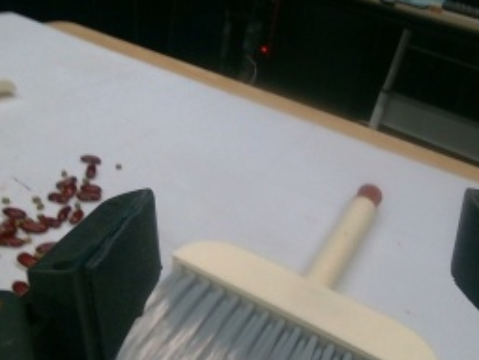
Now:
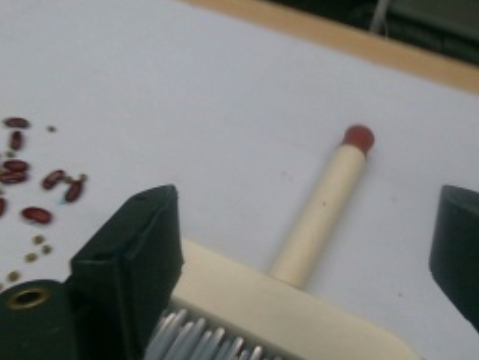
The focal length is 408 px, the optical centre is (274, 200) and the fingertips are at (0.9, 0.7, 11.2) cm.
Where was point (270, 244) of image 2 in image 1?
[299, 263]
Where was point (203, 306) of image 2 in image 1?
[252, 292]
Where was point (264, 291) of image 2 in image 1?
[301, 287]
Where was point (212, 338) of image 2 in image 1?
[258, 320]
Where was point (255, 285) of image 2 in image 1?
[293, 282]
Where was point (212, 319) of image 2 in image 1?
[259, 303]
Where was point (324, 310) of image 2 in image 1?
[352, 302]
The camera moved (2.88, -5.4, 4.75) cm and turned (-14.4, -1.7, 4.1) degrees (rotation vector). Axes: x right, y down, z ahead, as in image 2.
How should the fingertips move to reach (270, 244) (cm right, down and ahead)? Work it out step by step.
Match in image 1: (299, 263)
Lens distortion: small
With the camera's turn undone = (299, 263) rotated by (14.4, 1.7, -4.1) degrees = (312, 158)
Parallax in y = 158 - 244 = -86 px
Pixels from centre = 158 - 200 = -42 px
Depth = (focal length · move down - pixels from centre · move ahead) / parallax = (408 · (-5.4) - (-42) · 4.75) / (-86) = (-2203.2 - (-199.5)) / (-86) = -2003.7 / (-86) = 23.3 cm
Right of the camera = (x - centre x) · depth / focal length = (270 - 274) · 23.3 / 408 = -0.2 cm
Down from the camera = (y - centre y) · depth / focal length = (244 - 200) · 23.3 / 408 = 2.5 cm
Offset = (right, down, depth) - fingertips = (-0.2, 2.5, 23.3) - (0.9, 0.7, 11.2) = (-1.1, 1.8, 12.1) cm
Between the fingers? no
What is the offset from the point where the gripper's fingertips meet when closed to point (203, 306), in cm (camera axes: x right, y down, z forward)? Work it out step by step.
Match in image 1: (252, 292)
Lens distortion: small
With the camera's turn undone = (252, 292) rotated by (14.4, 1.7, -4.1) degrees = (267, 189)
Parallax in y = 189 - 306 = -117 px
Pixels from centre = 189 - 200 = -11 px
Depth = (focal length · move down - pixels from centre · move ahead) / parallax = (408 · (-5.4) - (-11) · 4.75) / (-117) = (-2203.2 - (-52.25)) / (-117) = -2150.95 / (-117) = 18.4 cm
Right of the camera = (x - centre x) · depth / focal length = (203 - 274) · 18.4 / 408 = -3.2 cm
Down from the camera = (y - centre y) · depth / focal length = (306 - 200) · 18.4 / 408 = 4.8 cm
Offset = (right, down, depth) - fingertips = (-3.2, 4.8, 18.4) - (0.9, 0.7, 11.2) = (-4.1, 4.1, 7.2) cm
Between the fingers? no
